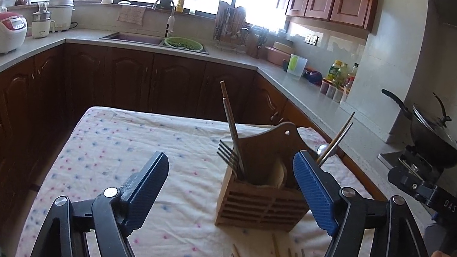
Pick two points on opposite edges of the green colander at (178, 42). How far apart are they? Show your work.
Physical size ~ 29.8 cm
Edge pixels: (164, 40), (203, 46)
Size in the image = sqrt((203 - 164)**2 + (46 - 40)**2) = 39 px
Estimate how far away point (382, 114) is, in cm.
68.9
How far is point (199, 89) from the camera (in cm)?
133.0
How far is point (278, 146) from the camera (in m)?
0.284
